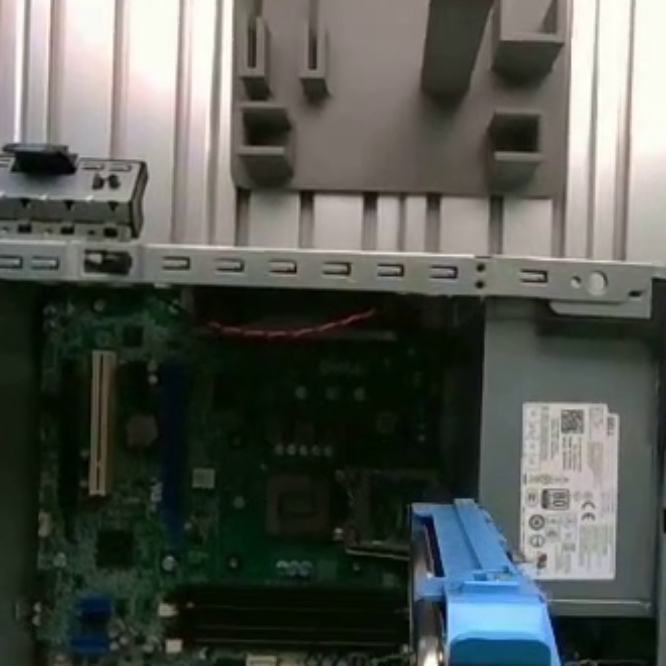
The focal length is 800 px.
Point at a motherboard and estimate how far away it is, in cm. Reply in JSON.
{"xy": [239, 459], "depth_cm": 48.4}
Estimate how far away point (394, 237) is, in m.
0.503
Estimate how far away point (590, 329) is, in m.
0.348
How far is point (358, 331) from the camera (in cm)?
34.5
